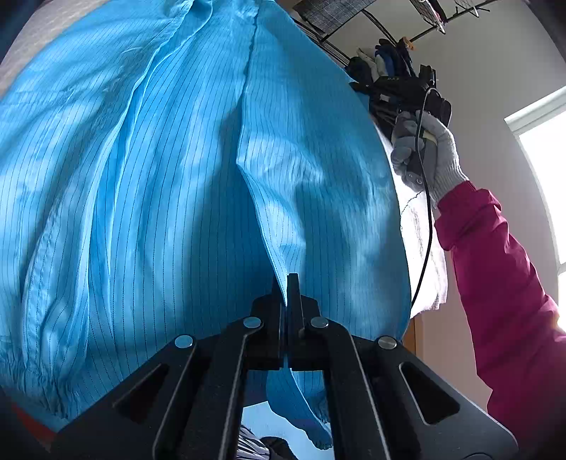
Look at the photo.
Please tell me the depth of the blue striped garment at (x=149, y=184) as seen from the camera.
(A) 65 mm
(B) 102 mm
(B) 102 mm
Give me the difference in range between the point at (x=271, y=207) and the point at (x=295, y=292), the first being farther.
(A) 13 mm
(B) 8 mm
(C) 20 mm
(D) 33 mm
(D) 33 mm
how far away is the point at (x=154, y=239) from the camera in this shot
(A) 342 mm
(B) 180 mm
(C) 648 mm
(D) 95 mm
(D) 95 mm
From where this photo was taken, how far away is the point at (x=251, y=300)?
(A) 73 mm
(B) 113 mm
(B) 113 mm
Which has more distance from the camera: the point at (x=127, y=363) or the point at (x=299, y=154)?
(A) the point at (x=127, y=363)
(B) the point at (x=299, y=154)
(B) the point at (x=299, y=154)
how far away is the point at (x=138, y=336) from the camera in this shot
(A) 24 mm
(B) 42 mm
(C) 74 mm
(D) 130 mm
(C) 74 mm
